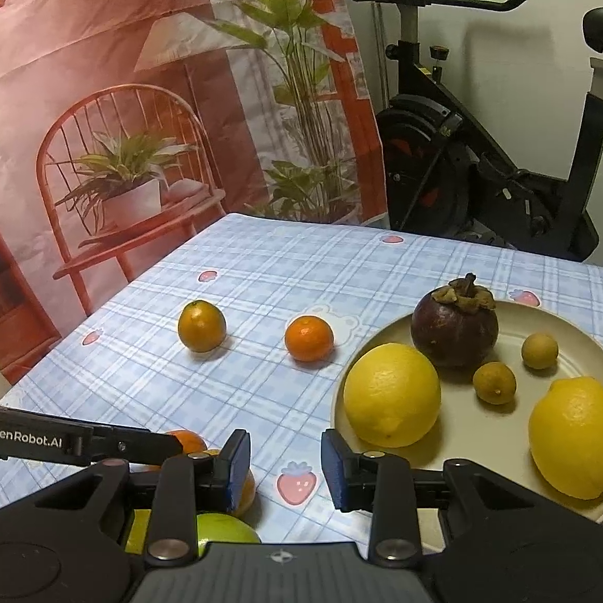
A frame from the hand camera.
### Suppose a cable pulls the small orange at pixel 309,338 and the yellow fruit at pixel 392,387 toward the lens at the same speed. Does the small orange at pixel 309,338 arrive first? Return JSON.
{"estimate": "no"}

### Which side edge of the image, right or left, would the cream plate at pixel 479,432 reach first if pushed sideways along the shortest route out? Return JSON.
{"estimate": "right"}

